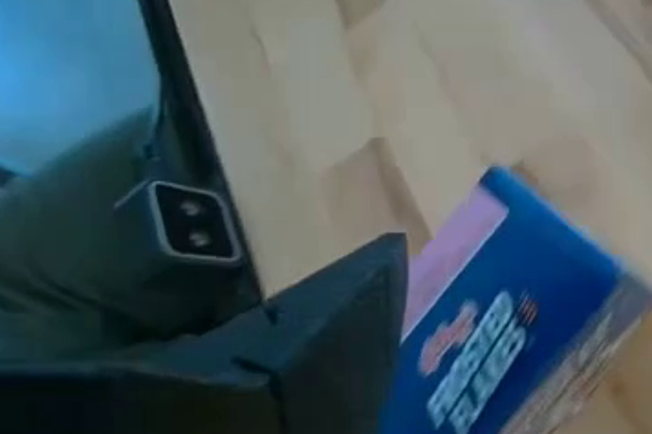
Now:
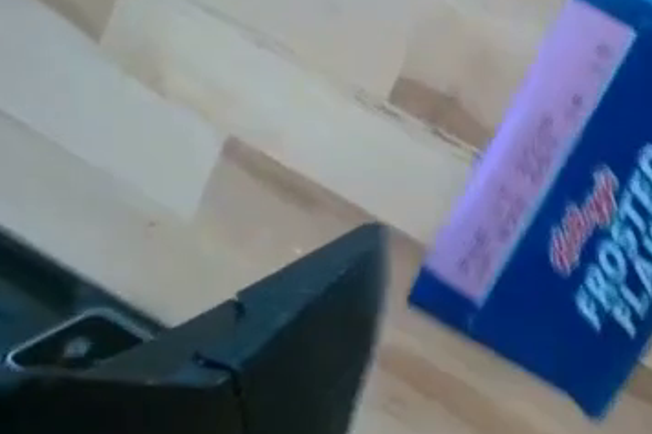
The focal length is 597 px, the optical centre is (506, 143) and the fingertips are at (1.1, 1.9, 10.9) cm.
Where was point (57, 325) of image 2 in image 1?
[188, 186]
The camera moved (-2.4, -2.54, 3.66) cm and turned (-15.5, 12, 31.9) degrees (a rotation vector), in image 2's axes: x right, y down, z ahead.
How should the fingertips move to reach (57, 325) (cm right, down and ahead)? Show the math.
In image 1: (188, 186)
Lens distortion: small
With the camera's turn undone = (188, 186) rotated by (15.5, -12, -31.9) degrees = (59, 245)
Parallax in y = 245 - 325 = -80 px
Pixels from centre = 245 - 143 = 102 px
Depth = (focal length × move down - pixels from centre × move ahead) / parallax = (597 × (-2.54) - 102 × 3.66) / (-80) = (-1516.38 - 373.32) / (-80) = -1889.7 / (-80) = 23.6 cm
Right of the camera ≈ -18.0 cm
Down from the camera ≈ 7.3 cm
From the fingertips = (right, down, depth) - fingertips = (-18.0, 7.3, 23.6) - (1.1, 1.9, 10.9) = (-19.1, 5.4, 12.7) cm
If I closed now, would that point be between the fingertips? no
